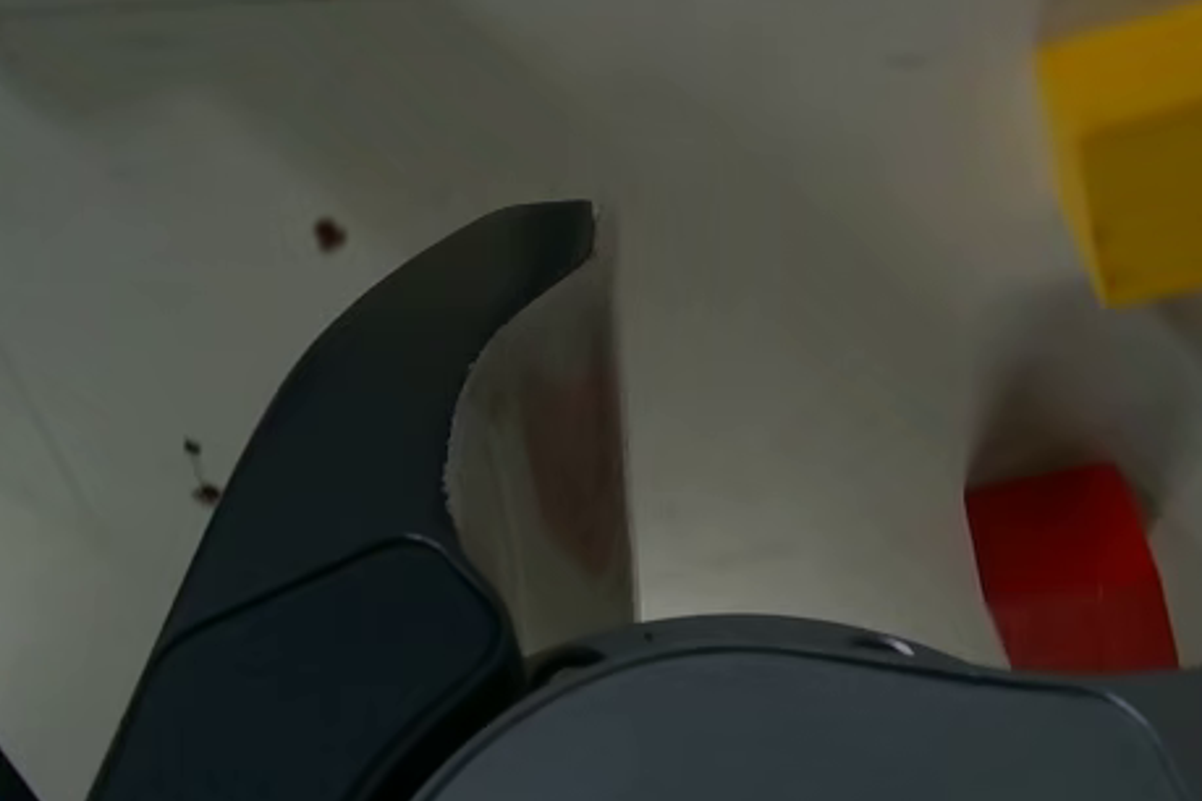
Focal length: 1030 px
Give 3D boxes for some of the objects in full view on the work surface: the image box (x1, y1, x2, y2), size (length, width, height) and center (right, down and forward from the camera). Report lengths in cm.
1. red block: [964, 463, 1178, 673]; [4.1, 3.5, 3.8]; [12.2, 4.4, 27.3] cm

